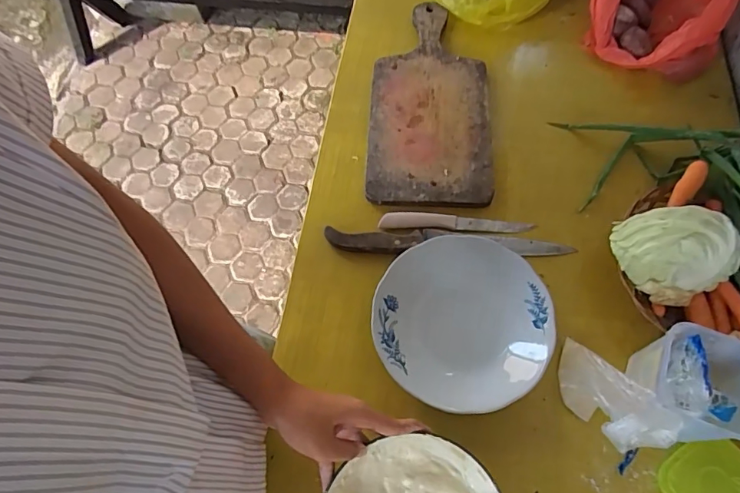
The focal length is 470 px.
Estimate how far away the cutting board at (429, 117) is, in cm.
69.1
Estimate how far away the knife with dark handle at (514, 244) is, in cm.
58.7
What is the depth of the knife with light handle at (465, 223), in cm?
60.7
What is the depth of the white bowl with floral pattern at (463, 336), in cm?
53.6
